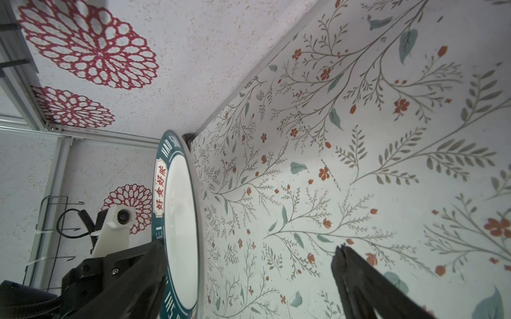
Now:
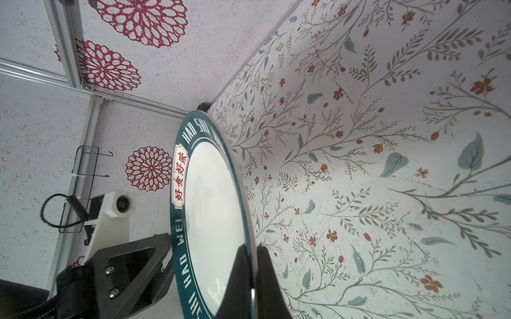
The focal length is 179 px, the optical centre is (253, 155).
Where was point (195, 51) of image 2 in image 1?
[170, 91]
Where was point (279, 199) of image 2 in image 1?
[263, 276]
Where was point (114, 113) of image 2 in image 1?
[87, 152]
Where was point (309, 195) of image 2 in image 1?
[295, 285]
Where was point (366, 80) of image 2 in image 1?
[355, 168]
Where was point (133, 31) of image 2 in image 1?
[98, 76]
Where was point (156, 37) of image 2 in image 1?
[124, 80]
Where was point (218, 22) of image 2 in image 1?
[193, 64]
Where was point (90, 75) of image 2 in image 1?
[56, 116]
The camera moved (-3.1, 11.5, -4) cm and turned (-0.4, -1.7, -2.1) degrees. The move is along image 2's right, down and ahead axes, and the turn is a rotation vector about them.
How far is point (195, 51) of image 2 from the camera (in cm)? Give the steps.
In image 1: (170, 91)
Lens distortion: small, but non-square pixels can throw off triangulation
Depth by eye ≈ 53.3 cm
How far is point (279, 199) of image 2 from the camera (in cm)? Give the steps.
In image 1: (263, 276)
Lens distortion: small, but non-square pixels can throw off triangulation
Depth by eye ≈ 35.3 cm
